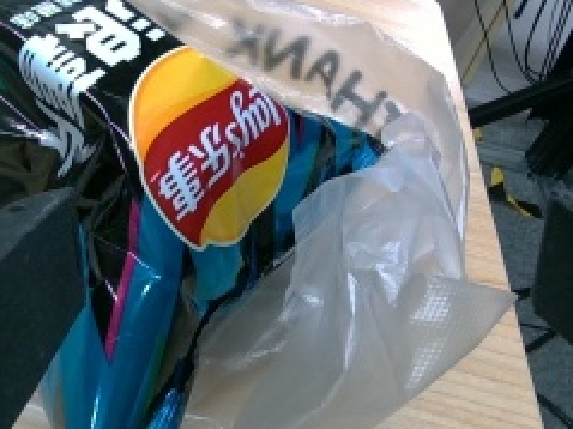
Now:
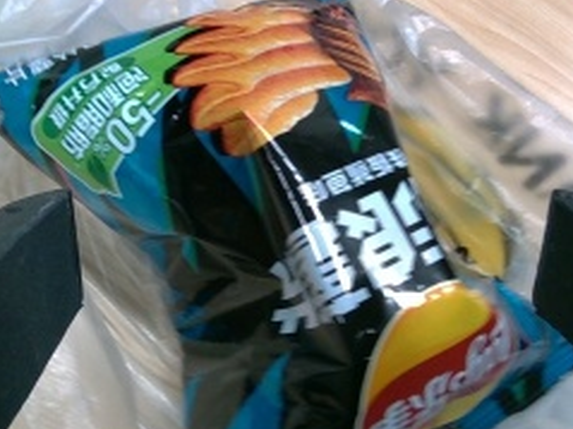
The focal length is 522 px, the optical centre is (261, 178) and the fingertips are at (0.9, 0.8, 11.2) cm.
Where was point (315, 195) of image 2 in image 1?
[28, 20]
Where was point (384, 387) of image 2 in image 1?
[155, 137]
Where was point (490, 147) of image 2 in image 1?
[254, 59]
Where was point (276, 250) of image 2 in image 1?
[23, 99]
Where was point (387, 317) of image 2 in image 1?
[130, 81]
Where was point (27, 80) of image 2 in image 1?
out of view
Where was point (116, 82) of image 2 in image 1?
out of view
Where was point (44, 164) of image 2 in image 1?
out of view
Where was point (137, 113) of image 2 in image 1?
out of view
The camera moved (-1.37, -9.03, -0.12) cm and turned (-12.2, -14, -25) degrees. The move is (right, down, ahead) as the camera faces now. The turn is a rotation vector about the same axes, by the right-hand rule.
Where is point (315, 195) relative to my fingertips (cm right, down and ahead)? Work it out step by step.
In image 1: (28, 20)
Lens distortion: small
Corrected for the turn = (28, 20) rotated by (12.2, 14, 25) degrees = (263, -158)
Shift in y = -158 - 195 = -353 px
Pixels from centre = -158 - 178 = -336 px
Depth = (focal length * move down - pixels from centre * move ahead) / shift = (522 * (-9.03) - (-336) * (-0.12)) / (-353) = (-4713.66 - 40.32) / (-353) = -4753.98 / (-353) = 13.5 cm
Right of the camera = (x - centre x) * depth / focal length = (315 - 261) * 13.5 / 522 = 1.4 cm
Down from the camera = (y - centre y) * depth / focal length = (195 - 178) * 13.5 / 522 = 0.4 cm
From the fingertips = (right, down, depth) - fingertips = (1.4, 0.4, 13.5) - (0.9, 0.8, 11.2) = (0.5, -0.4, 2.3) cm
Between the fingers? no
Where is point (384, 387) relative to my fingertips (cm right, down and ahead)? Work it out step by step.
In image 1: (155, 137)
Lens distortion: small
Corrected for the turn = (155, 137) rotated by (12.2, 14, 25) degrees = (331, 11)
Shift in y = 11 - 387 = -376 px
Pixels from centre = 11 - 178 = -167 px
Depth = (focal length * move down - pixels from centre * move ahead) / shift = (522 * (-9.03) - (-167) * (-0.12)) / (-376) = (-4713.66 - 20.04) / (-376) = -4733.7 / (-376) = 12.6 cm
Right of the camera = (x - centre x) * depth / focal length = (384 - 261) * 12.6 / 522 = 3.0 cm
Down from the camera = (y - centre y) * depth / focal length = (387 - 178) * 12.6 / 522 = 5.0 cm
From the fingertips = (right, down, depth) - fingertips = (3.0, 5.0, 12.6) - (0.9, 0.8, 11.2) = (2.1, 4.2, 1.4) cm
Between the fingers? no
